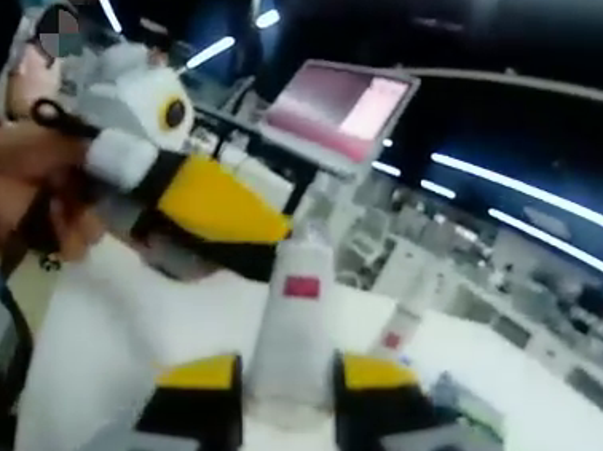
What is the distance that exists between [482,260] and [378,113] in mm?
5065

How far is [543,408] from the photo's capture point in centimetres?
41.3

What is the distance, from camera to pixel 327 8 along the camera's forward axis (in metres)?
0.698

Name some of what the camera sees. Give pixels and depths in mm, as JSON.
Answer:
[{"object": "white bottle", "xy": [291, 311], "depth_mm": 124}]

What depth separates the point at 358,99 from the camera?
676mm

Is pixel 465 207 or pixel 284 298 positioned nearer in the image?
pixel 284 298

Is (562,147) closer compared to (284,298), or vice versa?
(284,298)

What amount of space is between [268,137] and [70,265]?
310 mm

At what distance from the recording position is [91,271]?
228 millimetres

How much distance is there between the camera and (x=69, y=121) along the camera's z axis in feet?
0.468

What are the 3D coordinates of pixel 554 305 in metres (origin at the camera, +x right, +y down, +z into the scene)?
(3.830, 1.257, 3.888)

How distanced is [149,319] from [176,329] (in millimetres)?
22

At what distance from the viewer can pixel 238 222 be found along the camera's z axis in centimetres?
14.3

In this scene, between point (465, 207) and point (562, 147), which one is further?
point (465, 207)

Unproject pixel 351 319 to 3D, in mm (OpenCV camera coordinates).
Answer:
(70, 132, 451)

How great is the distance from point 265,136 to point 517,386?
0.632 metres

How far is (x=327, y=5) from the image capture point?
698 millimetres

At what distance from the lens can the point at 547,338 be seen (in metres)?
1.770
